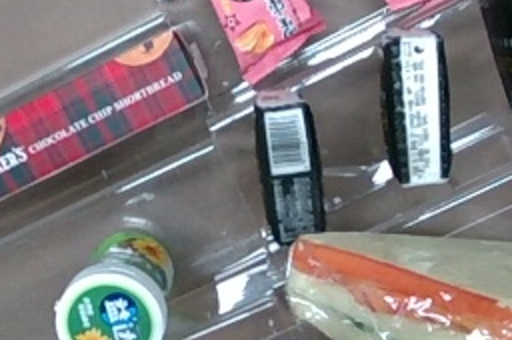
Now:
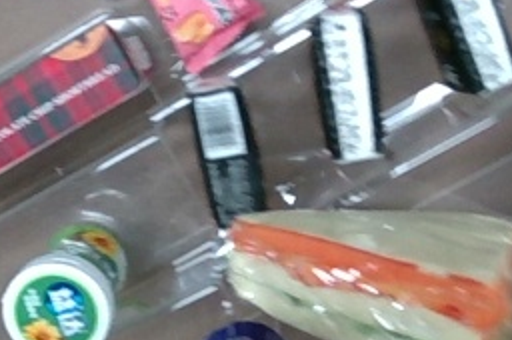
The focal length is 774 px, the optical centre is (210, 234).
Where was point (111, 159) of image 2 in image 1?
[164, 166]
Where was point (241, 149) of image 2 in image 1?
[305, 166]
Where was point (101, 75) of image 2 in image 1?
[164, 81]
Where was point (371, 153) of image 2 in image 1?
[437, 178]
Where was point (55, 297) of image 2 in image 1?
[110, 307]
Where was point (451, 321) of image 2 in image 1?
out of view
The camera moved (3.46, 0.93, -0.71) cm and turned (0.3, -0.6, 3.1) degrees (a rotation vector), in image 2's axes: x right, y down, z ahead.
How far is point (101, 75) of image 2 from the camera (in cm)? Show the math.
Same point in image 1: (164, 81)
Lens distortion: small
Corrected for the turn = (164, 81) rotated by (-0.3, 0.6, -3.1) degrees = (164, 88)
Parallax in x = 164 - 101 = 63 px
Pixels from centre = 164 - 210 = -46 px
Depth = (focal length × move right - pixels from centre × move ahead) / parallax = (774 × 3.46 - (-46) × (-0.71)) / 63 = (2678.04 - 32.66) / 63 = 2645.38 / 63 = 42.0 cm
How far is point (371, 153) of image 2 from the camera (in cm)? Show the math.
Same point in image 1: (437, 178)
Lens distortion: small
Corrected for the turn = (437, 178) rotated by (-0.3, 0.6, -3.1) degrees = (442, 169)
Parallax in x = 442 - 371 = 71 px
Pixels from centre = 442 - 210 = 232 px
Depth = (focal length × move right - pixels from centre × move ahead) / parallax = (774 × 3.46 - 232 × (-0.71)) / 71 = (2678.04 - (-164.72)) / 71 = 2842.76 / 71 = 40.0 cm
